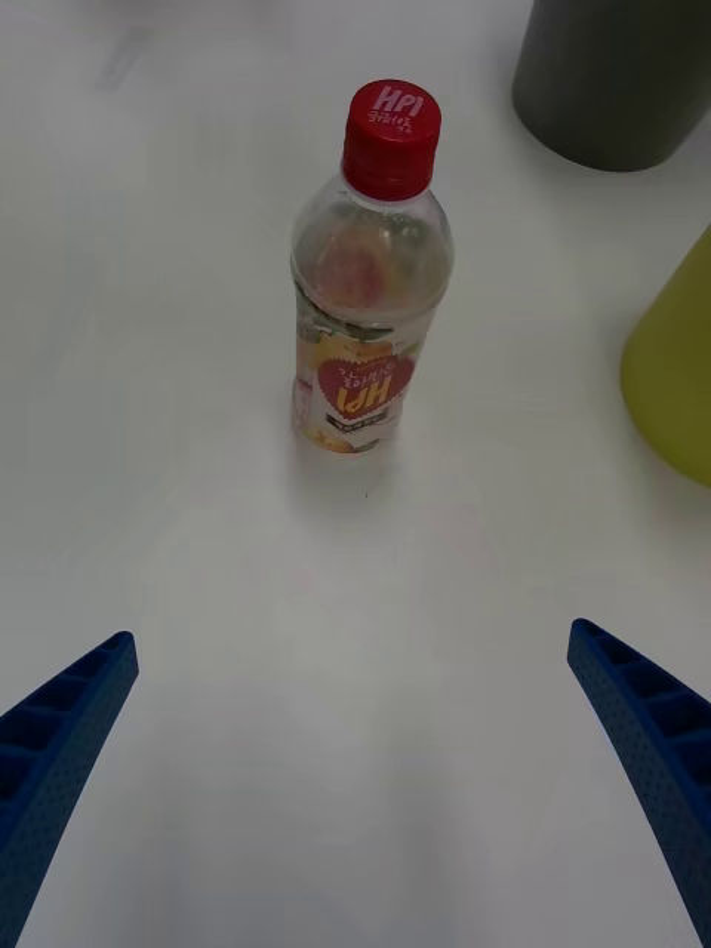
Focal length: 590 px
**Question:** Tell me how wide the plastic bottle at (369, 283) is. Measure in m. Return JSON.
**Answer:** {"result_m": 0.064}

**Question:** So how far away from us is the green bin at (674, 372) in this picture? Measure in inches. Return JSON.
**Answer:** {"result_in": 13.6}

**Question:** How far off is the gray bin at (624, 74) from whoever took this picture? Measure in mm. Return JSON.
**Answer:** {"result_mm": 403}

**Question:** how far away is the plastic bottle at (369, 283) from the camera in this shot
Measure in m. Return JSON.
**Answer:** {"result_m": 0.220}

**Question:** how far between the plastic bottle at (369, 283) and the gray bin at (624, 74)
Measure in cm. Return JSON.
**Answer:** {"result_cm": 33.5}

